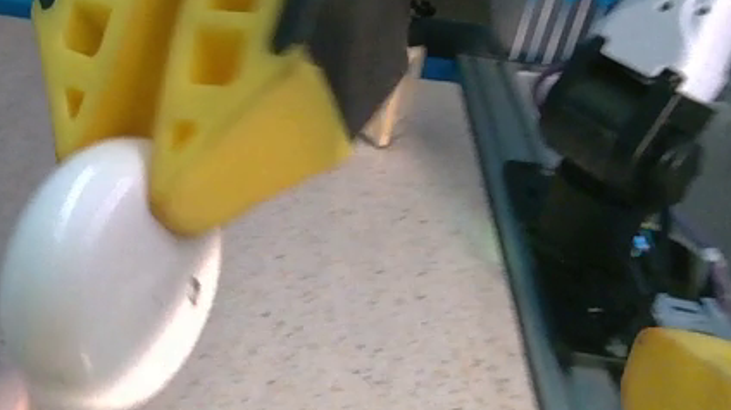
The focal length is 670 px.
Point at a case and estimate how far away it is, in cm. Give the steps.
Pixel: (107, 274)
Endpoints: (12, 359), (167, 231)
Size in pixels = sqrt((167 - 12)^2 + (359 - 231)^2) = 201 px
Actual size ≈ 3.2 cm
Distance from the camera = focal length * actual size / size in pixels = 670 * 3.2 / 201 = 10.7 cm
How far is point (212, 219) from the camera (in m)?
0.121
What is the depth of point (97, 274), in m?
0.105
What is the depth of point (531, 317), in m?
0.415
